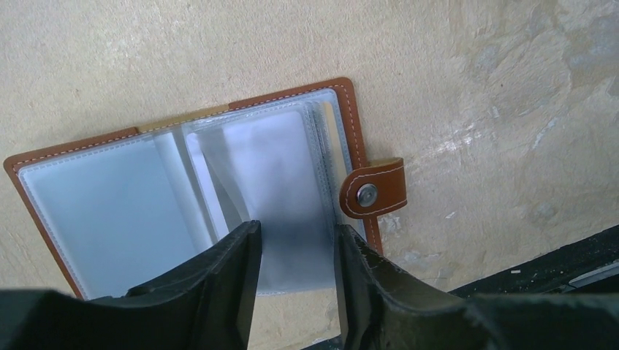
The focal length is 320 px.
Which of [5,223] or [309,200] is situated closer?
[309,200]

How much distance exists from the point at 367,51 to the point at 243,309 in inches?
4.60

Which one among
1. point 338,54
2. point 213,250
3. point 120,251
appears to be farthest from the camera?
point 120,251

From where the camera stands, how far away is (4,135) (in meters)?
0.16

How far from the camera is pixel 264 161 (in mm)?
151

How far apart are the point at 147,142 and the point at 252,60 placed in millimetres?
65

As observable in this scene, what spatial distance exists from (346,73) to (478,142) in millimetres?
70

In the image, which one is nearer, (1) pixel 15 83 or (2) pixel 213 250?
(2) pixel 213 250

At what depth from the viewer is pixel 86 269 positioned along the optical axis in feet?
0.54

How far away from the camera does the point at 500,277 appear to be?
167 millimetres

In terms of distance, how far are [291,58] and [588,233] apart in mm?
170

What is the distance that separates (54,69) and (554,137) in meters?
0.24

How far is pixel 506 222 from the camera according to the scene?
0.514ft

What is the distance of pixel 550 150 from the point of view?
0.475 ft

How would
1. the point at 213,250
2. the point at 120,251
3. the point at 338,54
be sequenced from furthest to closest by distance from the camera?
the point at 120,251
the point at 338,54
the point at 213,250

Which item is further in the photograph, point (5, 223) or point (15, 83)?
point (5, 223)

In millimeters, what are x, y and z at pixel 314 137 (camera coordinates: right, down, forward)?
(2, -17, 147)

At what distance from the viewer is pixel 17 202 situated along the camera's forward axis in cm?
17.6

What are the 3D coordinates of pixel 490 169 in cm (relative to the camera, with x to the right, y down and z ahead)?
(8.7, -0.2, 15.0)

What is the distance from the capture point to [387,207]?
134 mm

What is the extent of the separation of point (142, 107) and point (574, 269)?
0.24 meters

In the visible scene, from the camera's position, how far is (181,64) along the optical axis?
0.481 ft

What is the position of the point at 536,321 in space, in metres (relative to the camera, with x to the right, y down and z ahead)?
(0.023, 0.015, 0.031)
